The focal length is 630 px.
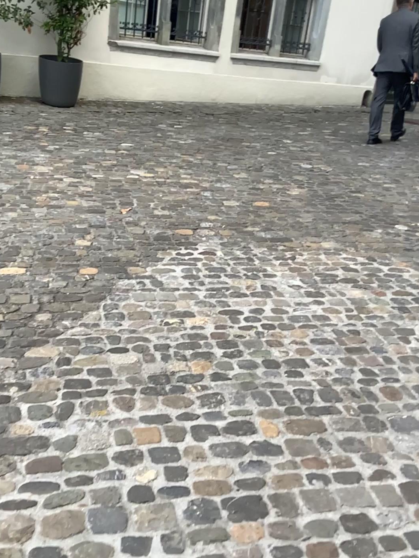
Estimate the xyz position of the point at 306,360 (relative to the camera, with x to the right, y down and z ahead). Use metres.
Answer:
(0.40, 0.34, 2.62)

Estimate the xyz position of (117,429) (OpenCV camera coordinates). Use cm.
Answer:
(-30, 49, 207)

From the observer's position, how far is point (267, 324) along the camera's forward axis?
2.89m

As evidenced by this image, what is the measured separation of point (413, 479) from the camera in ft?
6.53

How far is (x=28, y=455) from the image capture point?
6.28ft

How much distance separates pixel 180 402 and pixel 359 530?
0.75 metres

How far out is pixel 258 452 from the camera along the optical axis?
6.66 ft

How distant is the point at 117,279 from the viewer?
3.19m

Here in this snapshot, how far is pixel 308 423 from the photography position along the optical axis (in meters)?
2.22

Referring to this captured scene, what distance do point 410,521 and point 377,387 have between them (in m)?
0.73

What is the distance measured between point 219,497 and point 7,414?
0.78 m

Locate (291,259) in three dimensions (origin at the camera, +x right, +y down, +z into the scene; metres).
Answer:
(0.48, -0.12, 3.71)

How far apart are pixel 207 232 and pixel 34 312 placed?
59.4 inches

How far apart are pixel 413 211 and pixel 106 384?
3416mm

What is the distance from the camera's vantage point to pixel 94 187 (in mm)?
4713

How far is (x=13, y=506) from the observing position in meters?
1.71

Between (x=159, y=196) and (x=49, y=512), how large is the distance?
10.5 feet

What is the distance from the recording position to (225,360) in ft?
8.37
